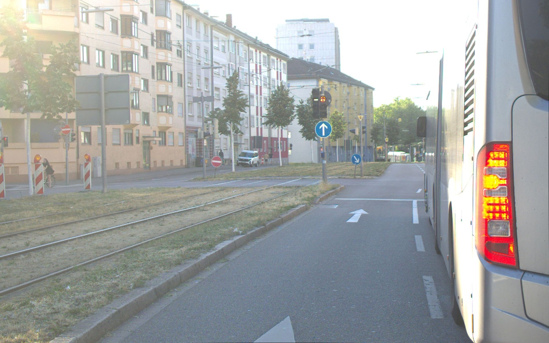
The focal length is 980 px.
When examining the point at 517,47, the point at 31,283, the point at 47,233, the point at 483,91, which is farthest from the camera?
the point at 47,233

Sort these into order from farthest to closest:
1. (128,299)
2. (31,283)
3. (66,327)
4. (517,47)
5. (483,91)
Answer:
(31,283)
(128,299)
(66,327)
(483,91)
(517,47)

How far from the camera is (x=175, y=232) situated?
60.2 feet

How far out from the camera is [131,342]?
786 centimetres

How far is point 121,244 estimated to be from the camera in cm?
1601

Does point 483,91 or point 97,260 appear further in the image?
point 97,260

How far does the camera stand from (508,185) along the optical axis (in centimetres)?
522

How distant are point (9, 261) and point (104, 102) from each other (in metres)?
22.3

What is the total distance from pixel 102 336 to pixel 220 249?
6007 mm

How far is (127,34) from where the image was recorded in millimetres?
74315

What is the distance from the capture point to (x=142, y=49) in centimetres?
7540

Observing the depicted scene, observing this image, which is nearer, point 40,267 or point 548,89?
point 548,89

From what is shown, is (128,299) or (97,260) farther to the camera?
(97,260)

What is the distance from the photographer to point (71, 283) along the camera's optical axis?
1110 centimetres

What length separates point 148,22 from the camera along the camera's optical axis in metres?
79.6

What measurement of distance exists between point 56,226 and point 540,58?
54.3 ft

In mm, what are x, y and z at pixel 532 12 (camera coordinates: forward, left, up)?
(5179, -1376, 819)

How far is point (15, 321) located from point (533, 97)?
4970mm

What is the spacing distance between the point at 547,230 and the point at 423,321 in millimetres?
3782

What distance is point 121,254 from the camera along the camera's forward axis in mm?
14227

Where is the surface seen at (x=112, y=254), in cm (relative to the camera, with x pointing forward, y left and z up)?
(1452, 237, -127)

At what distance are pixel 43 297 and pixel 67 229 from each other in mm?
9651

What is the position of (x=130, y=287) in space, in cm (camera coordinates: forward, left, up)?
(1009, 147, -122)
